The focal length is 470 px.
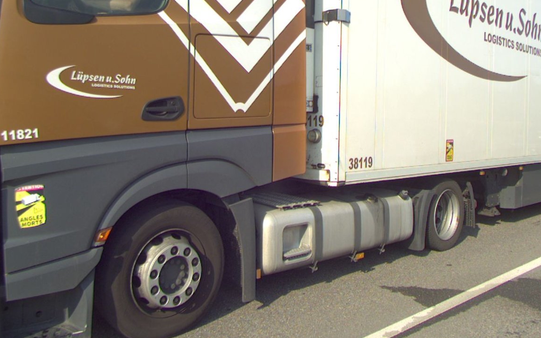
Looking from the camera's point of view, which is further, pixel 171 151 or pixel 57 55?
pixel 171 151

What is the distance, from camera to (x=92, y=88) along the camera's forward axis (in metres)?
2.78

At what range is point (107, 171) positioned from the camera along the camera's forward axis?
282cm

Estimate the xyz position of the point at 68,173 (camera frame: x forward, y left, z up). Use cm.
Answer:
(271, 118, -3)

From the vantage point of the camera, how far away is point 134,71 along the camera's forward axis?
292 cm

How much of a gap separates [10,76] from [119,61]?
2.04 ft

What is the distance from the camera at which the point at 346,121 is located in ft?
13.9

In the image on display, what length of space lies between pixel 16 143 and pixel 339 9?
2781 millimetres

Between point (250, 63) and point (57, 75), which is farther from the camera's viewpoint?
point (250, 63)

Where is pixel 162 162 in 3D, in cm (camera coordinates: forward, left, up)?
(306, 71, 4)

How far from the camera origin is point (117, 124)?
2.88 m

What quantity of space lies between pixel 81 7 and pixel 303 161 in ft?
6.79

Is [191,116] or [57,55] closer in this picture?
[57,55]

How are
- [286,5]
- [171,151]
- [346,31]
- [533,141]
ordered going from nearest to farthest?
[171,151] → [286,5] → [346,31] → [533,141]

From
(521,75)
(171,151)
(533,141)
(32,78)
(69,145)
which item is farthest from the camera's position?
(533,141)

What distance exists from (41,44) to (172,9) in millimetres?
876

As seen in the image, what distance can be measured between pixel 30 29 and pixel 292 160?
214 centimetres

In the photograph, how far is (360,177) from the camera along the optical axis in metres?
4.62

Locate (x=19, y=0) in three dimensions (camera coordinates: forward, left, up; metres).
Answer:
(2.48, 1.39, 0.89)

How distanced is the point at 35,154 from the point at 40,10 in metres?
0.78

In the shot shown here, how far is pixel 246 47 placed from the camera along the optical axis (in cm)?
349

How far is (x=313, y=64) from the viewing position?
14.1 ft

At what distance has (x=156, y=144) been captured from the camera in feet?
9.92
